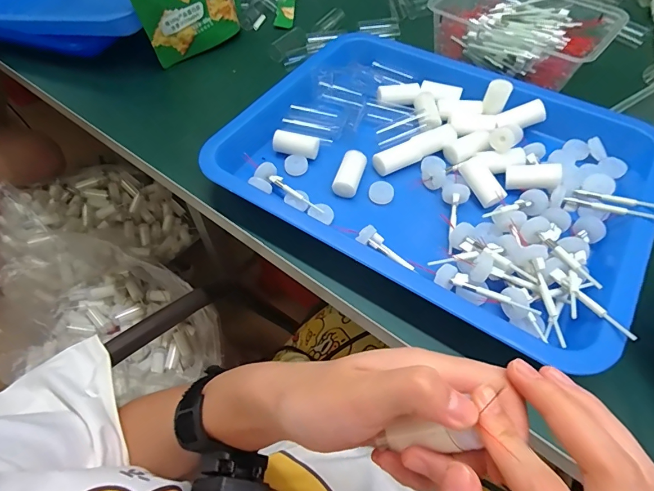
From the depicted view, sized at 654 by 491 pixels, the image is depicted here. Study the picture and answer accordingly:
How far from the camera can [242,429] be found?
0.780ft

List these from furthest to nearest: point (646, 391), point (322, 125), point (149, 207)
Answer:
point (149, 207) → point (322, 125) → point (646, 391)

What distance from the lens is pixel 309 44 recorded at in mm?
465

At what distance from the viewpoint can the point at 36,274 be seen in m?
0.74

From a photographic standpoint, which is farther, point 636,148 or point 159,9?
point 159,9

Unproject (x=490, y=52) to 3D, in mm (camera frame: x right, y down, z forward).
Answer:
(165, -198, 414)

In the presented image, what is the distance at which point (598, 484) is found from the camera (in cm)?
14.2

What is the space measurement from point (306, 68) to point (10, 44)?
0.40m

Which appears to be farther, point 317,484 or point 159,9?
point 159,9

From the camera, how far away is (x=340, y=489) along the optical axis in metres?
0.34

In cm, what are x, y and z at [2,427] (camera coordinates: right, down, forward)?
(-21.5, 12.0, 25.2)

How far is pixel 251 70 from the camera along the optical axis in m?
0.45

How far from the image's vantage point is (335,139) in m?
0.38

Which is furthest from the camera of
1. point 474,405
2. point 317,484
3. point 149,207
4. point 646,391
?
point 149,207

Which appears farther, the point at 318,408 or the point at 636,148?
the point at 636,148

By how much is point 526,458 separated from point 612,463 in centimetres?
2.7

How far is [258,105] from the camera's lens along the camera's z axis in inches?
14.69

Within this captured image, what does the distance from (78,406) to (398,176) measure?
0.33 metres

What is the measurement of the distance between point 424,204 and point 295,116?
152mm

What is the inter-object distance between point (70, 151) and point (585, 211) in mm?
1210

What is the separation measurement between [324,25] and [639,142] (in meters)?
0.35

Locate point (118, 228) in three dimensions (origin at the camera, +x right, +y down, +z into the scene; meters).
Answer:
(-0.438, -0.036, 0.811)

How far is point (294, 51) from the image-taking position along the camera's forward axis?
460 millimetres
